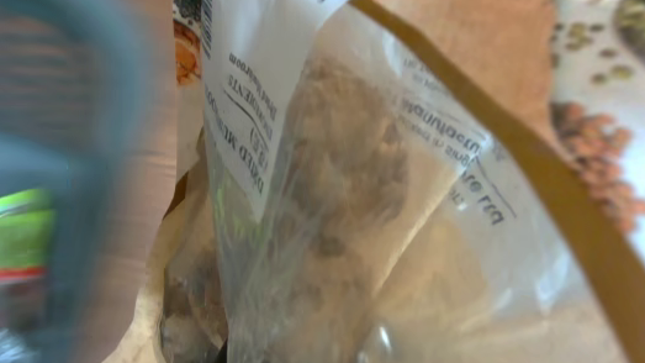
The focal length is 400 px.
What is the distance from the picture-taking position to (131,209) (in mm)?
434

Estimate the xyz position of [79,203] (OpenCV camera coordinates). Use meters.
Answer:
(-0.243, 0.022, 0.388)

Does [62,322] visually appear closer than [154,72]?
Yes

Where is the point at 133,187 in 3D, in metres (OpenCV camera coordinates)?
(-0.212, 0.006, 0.440)

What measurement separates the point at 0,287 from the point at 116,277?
0.10m

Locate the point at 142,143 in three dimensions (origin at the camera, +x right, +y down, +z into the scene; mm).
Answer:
(-209, -44, 455)

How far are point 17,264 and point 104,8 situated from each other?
31.3 centimetres

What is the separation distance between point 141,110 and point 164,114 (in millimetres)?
26

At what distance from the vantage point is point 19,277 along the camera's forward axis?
35.3cm

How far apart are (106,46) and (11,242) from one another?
9.72 inches

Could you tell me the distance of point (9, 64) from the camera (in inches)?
16.71

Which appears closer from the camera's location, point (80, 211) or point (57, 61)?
point (80, 211)

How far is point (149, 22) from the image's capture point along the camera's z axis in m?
0.49

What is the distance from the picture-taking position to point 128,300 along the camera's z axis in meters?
0.41

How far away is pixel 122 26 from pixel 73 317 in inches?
13.34

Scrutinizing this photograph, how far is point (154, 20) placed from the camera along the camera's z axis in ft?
1.63

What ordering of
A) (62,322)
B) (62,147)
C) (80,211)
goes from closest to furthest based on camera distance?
(62,322)
(80,211)
(62,147)

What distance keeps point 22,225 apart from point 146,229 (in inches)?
4.49

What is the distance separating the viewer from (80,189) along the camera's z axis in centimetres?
39.1

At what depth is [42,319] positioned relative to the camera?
35.2cm

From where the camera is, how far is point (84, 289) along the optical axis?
1.254 feet

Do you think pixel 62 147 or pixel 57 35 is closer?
pixel 62 147

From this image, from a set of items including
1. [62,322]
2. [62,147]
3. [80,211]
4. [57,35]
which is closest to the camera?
[62,322]
